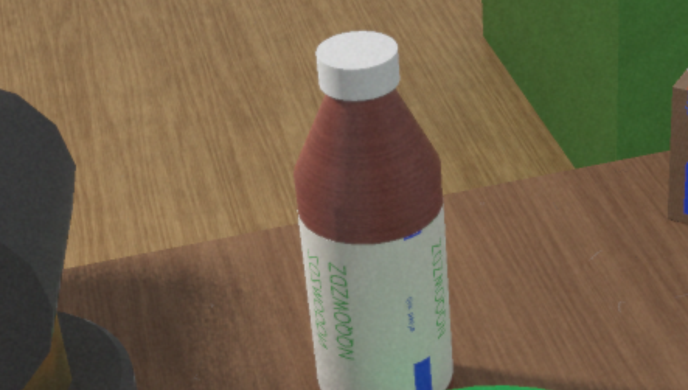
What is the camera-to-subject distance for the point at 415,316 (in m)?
0.590

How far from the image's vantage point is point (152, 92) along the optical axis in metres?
2.379

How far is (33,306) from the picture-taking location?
0.538m

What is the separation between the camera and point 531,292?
69.9 cm

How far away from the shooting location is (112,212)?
209.6 centimetres

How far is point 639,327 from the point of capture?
2.199 ft

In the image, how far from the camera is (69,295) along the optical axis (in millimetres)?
728
